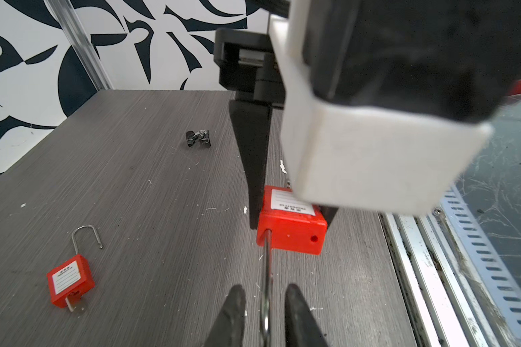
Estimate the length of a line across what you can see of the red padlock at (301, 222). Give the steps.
Real size ≈ 3.8 cm
Endpoints: (260, 215), (327, 227)
Size in pixels = √((327 - 260)² + (227 - 215)²) = 68 px
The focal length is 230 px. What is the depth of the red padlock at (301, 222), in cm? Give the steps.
Depth = focal length × real size / size in pixels = 230 × 3.8 / 68 = 12.9 cm
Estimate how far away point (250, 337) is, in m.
0.252
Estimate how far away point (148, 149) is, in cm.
48.3
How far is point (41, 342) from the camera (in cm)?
25.7
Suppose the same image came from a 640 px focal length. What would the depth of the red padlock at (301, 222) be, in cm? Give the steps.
Depth = focal length × real size / size in pixels = 640 × 3.8 / 68 = 35.8 cm
